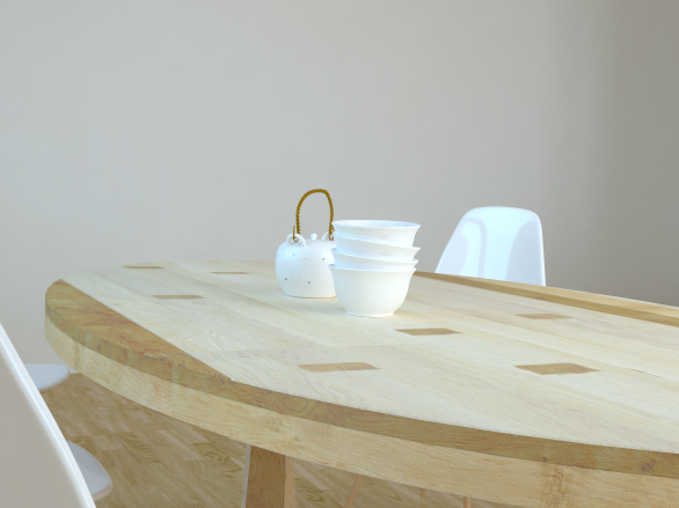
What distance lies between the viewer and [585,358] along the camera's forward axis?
1.36 meters

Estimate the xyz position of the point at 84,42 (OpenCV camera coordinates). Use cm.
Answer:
(-121, -101, 489)

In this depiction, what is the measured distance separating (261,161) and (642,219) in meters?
2.53

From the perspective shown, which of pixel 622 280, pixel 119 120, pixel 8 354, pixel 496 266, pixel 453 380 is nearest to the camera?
pixel 8 354

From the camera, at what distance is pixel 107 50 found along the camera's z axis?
4935 millimetres

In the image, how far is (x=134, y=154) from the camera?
16.5 feet

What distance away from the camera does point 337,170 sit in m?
5.47

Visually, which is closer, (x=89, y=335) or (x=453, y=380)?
(x=453, y=380)

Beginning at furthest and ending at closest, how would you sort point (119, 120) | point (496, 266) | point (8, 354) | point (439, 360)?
point (119, 120) → point (496, 266) → point (439, 360) → point (8, 354)

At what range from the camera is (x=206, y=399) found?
1.18m

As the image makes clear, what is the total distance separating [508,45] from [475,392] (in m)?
4.99

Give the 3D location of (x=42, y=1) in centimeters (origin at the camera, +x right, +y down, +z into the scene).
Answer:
(-138, -118, 480)

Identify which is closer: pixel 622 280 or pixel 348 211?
pixel 348 211

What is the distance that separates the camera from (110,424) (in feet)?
13.0

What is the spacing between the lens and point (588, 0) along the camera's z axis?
6047mm

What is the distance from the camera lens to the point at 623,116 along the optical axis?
622 cm

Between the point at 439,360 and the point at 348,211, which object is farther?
the point at 348,211

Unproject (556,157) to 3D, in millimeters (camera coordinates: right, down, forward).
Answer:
(1289, -570, 6037)

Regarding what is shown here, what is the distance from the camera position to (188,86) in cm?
511

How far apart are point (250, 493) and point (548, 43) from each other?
4197 mm

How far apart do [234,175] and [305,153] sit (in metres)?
0.40

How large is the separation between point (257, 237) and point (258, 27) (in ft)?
3.54

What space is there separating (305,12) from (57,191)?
5.14ft
